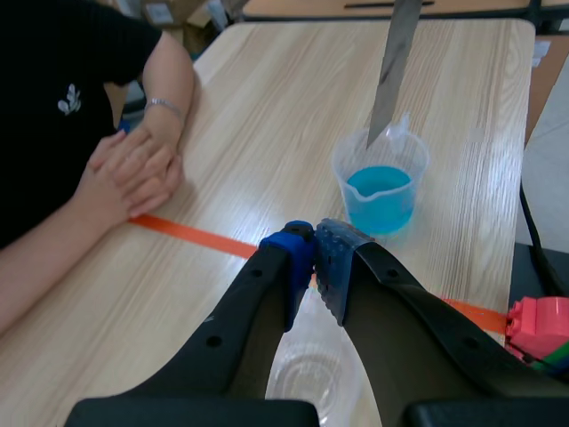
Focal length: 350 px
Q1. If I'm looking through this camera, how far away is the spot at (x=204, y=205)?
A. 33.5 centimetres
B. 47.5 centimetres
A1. B

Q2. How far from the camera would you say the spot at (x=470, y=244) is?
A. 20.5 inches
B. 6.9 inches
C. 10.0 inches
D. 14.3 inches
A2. D

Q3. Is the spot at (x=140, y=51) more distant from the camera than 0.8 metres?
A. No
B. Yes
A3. A

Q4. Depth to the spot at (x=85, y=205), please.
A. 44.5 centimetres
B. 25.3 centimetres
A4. A

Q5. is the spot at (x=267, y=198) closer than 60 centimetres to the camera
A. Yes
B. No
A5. A

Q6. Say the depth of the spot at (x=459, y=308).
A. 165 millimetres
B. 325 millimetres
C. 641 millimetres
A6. B

